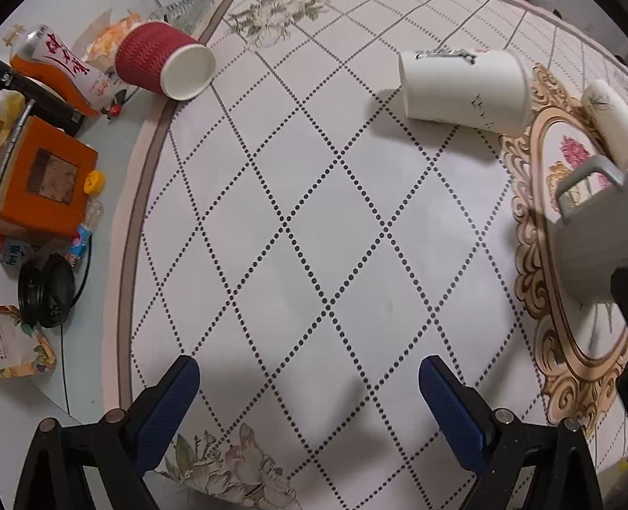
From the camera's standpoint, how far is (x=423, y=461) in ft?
0.457

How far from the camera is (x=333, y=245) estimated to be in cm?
17.8

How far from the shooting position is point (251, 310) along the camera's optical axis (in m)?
0.179

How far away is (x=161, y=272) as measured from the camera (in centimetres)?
19.8

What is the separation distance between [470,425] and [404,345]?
0.098 metres

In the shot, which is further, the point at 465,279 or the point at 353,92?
the point at 353,92

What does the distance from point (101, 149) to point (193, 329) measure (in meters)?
0.272

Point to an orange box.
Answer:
(44, 183)

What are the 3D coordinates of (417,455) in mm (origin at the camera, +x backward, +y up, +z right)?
(-141, -133, 72)

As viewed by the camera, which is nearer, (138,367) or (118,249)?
(138,367)

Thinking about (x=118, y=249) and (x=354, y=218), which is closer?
(x=354, y=218)

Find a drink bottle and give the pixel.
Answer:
[58,66]

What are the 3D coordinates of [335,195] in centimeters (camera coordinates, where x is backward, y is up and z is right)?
(-18.5, 4.0, 1.5)

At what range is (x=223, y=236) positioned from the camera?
19.3 centimetres

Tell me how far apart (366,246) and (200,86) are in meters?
0.227

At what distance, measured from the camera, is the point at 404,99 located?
0.557 ft

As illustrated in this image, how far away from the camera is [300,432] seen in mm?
158

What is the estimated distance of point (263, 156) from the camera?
0.200 metres

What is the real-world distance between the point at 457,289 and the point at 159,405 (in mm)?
170
